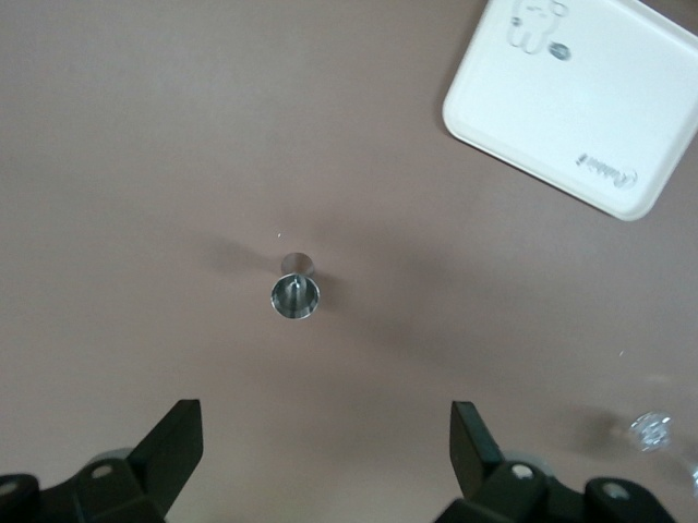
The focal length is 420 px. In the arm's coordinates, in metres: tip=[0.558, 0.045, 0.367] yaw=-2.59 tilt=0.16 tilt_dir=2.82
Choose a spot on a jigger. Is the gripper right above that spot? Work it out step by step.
Jigger: pixel (296, 292)
Going straight down, the gripper lands at: (314, 255)
Offset right in the image ≈ -0.020 m
Offset up in the image ≈ -0.018 m
Image right, in the arm's axes = (cos(yaw), sin(yaw)) = (cos(-2.59), sin(-2.59)) = (-0.852, -0.524)
Image up, in the arm's axes = (-sin(yaw), cos(yaw)) = (0.524, -0.852)
Move = offset right · image right + offset up · image up = -0.020 · (-0.852, -0.524) + (-0.018) · (0.524, -0.852) = (0.008, 0.026) m
Goal = tip + move = (0.558, 0.045) + (0.008, 0.026) = (0.566, 0.071) m
Distance to move = √(0.008² + 0.026²) = 0.027 m
Lined up (within 0.02 m)? 0.027 ≥ 0.02, so no
